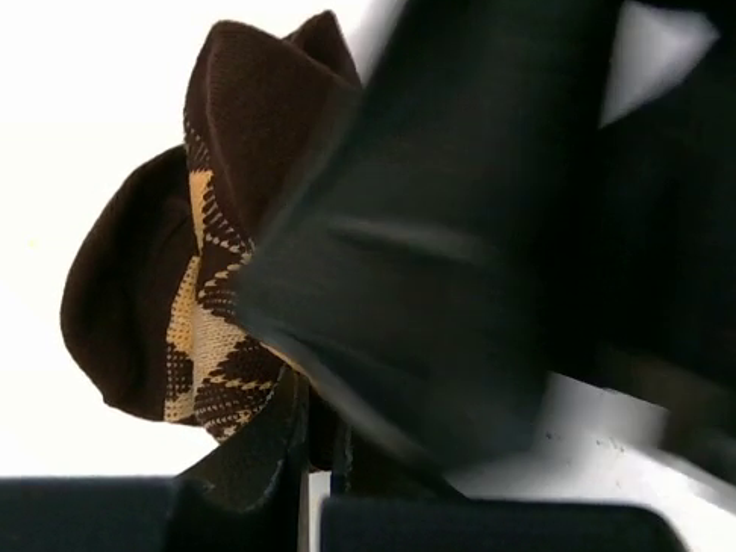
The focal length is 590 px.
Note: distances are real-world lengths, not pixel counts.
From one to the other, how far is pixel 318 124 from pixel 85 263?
0.075m

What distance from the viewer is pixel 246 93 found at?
12.9cm

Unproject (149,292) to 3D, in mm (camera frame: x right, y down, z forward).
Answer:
(-59, 5, 158)

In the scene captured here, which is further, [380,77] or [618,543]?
[380,77]

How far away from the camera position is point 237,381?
13.4 cm

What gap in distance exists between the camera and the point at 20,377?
6.63 inches

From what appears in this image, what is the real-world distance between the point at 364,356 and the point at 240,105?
6.8 centimetres

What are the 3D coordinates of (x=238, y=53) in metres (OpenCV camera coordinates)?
(-0.028, -0.048, 0.129)

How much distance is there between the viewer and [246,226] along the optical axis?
0.125 metres

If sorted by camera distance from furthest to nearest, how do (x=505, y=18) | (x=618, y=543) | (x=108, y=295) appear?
1. (x=108, y=295)
2. (x=505, y=18)
3. (x=618, y=543)

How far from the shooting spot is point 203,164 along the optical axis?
13.2cm

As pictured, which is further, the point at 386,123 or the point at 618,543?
the point at 386,123

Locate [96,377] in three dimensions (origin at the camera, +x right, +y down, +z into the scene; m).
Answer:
(-0.073, 0.027, 0.155)

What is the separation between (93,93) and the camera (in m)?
0.179

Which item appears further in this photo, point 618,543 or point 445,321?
point 445,321

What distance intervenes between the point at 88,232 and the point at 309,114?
8.5cm

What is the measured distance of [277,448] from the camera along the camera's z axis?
0.089m

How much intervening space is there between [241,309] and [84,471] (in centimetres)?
9.6

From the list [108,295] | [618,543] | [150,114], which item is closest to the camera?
[618,543]

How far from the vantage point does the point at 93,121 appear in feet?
0.586

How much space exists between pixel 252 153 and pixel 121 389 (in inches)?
2.98

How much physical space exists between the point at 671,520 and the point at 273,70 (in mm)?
182

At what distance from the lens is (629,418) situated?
0.190m
